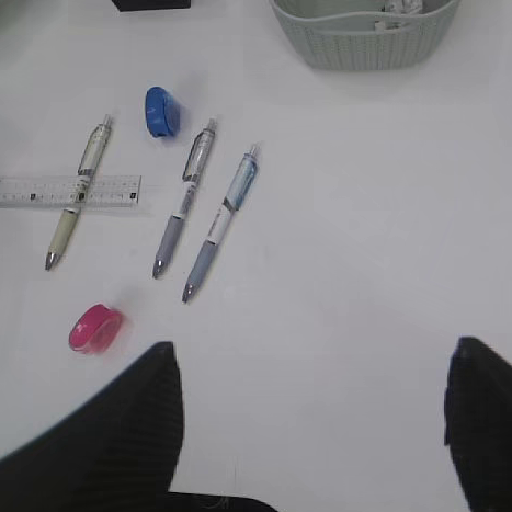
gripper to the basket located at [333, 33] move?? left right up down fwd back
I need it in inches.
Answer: right 0.9 inches, up 1.9 inches, forward 13.2 inches
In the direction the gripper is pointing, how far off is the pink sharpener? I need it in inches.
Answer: 10.5 inches
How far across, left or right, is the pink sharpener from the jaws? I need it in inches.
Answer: left 6.5 inches
